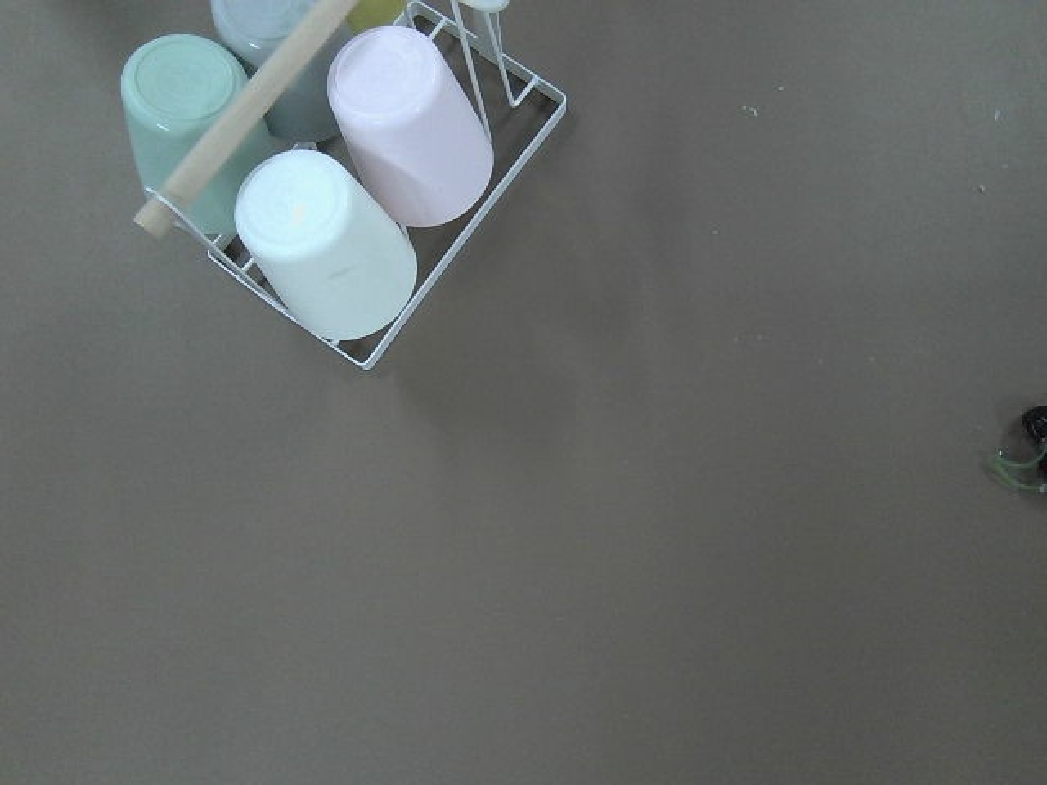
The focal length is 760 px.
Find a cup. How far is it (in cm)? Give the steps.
Location: (416, 139)
Opposite edges: (362, 33), (454, 217)
Size in the image = √((454 - 362)² + (217 - 33)²) = 206 px
True size ≈ 10.0 cm
Distance from the camera = focal length × true size / size in the image = 760 × 10.0 / 206 = 36.9 cm
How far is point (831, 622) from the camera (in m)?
0.461
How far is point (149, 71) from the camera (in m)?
0.364
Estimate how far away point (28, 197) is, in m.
0.514
